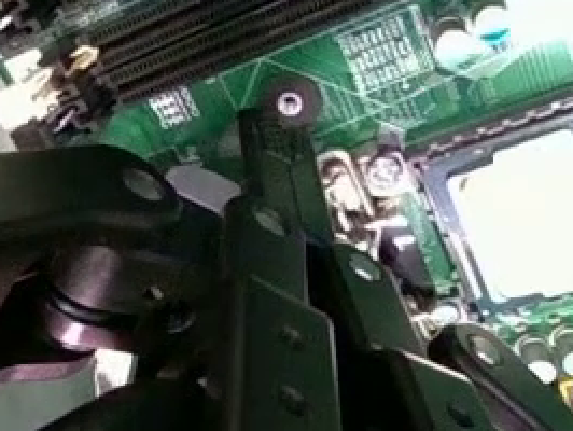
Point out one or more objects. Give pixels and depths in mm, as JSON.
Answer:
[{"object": "cpu", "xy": [561, 212], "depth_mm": 162}]

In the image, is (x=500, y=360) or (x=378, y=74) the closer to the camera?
(x=500, y=360)

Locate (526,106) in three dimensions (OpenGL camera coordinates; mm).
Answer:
(43, 19, -158)

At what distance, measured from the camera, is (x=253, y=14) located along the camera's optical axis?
0.15 m

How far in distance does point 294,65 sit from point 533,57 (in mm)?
42

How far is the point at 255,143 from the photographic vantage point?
0.15 m

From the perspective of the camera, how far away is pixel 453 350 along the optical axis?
125mm

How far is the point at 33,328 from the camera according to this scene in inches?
4.23

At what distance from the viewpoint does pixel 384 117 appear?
16.2 cm

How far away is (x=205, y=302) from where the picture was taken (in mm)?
106

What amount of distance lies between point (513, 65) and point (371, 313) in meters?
0.06

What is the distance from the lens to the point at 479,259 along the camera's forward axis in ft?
0.55

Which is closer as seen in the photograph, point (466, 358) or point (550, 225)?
point (466, 358)

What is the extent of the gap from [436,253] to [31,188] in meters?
0.10

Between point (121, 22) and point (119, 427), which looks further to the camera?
point (121, 22)

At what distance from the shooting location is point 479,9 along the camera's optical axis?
146 millimetres

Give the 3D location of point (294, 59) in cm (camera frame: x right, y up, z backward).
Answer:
(0.1, 2.9, -15.7)

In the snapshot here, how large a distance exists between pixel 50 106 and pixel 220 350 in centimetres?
7.3
